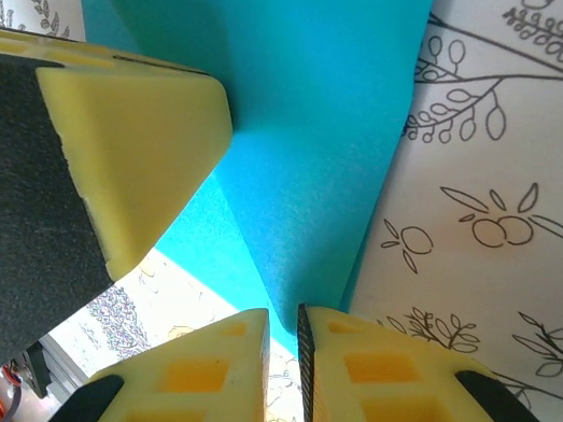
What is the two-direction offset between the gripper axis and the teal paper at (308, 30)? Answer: right: 0.003 m, up: 0.062 m
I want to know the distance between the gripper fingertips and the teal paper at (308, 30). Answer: ~0.062 m
